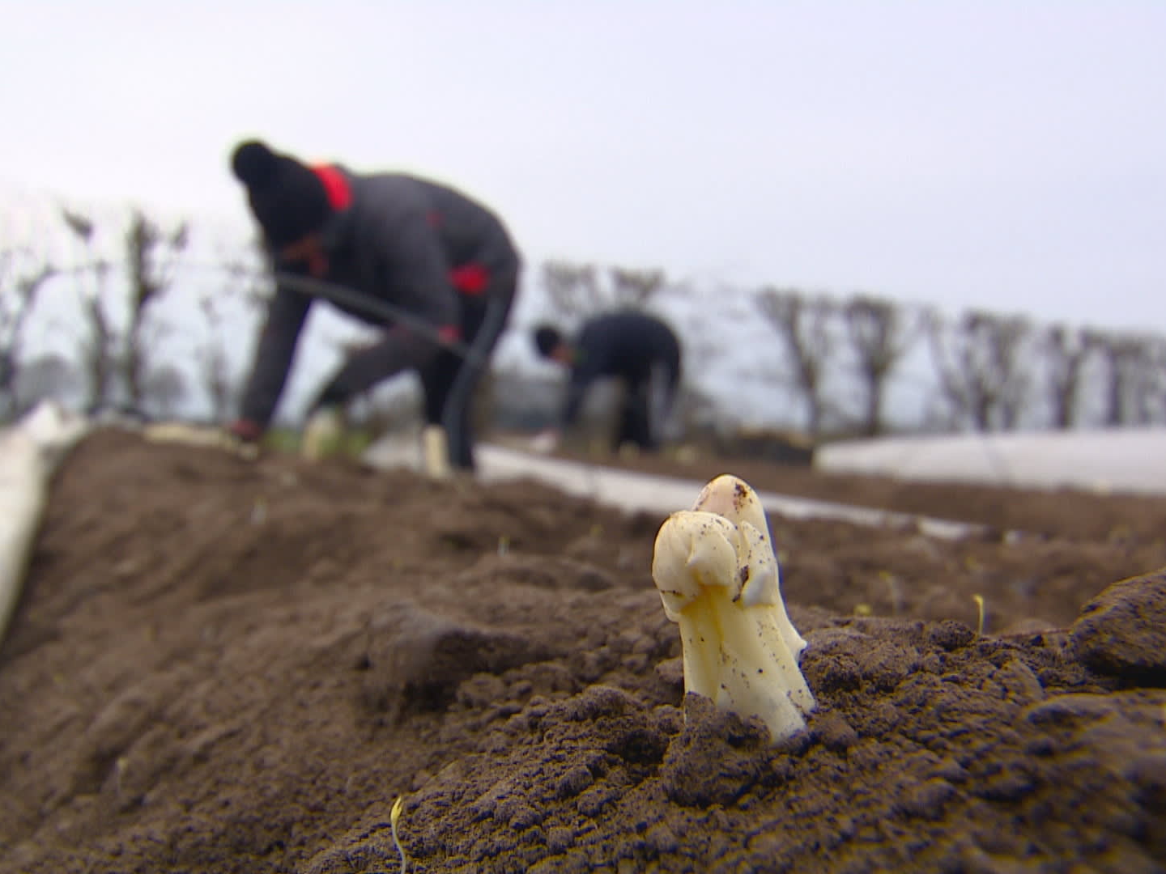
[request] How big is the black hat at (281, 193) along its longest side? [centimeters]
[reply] Probably 29.2 cm.
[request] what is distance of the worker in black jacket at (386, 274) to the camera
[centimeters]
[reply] The depth is 270.3 cm.
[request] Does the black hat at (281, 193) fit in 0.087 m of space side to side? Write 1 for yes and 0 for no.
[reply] 0
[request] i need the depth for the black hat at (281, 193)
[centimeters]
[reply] About 245.9 cm from the camera.
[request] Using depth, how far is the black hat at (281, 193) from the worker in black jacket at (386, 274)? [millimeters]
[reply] That's roughly 378 mm.
